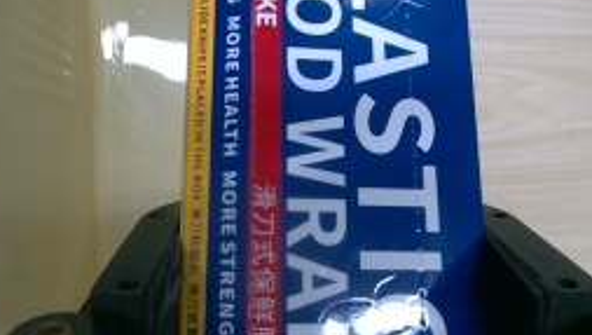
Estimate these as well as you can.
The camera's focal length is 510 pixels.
**Question:** Can you tell if point column 450, row 324 is more than 10 cm away from the camera?
**Answer:** No

**Question:** Q: distance between point column 260, row 322 and point column 401, row 73? [centimeters] Roughly is fine. Tell me briefly.
**Answer:** I get 5 cm.

**Question:** Report the point-to-point distance between point column 494, row 233 and point column 256, row 62. [centimeters] Roughly is fine. Tell me briefly.
**Answer:** 5 cm

**Question:** Given point column 113, row 209 and point column 401, row 73, return the one closer to the camera. Tell me briefly.
**Answer:** Point column 401, row 73.

**Question:** What is the Euclidean distance between point column 450, row 324 and point column 113, row 209? [centimeters] Roughly is fine. Tell me briefly.
**Answer:** ~25 cm

**Question:** Find the distance between point column 150, row 78 and the camera. [centimeters] Roughly is fine. Tell me briefly.
**Answer:** Somewhere near 31 cm.

**Question:** What's the depth to point column 256, row 62? [centimeters] Roughly is fine. Tell me briefly.
**Answer:** Roughly 10 cm.

**Question:** If I'm looking through this camera, how far away is point column 494, row 233? [centimeters] Roughly is fine. Tell me briefly.
**Answer:** Approximately 9 cm.

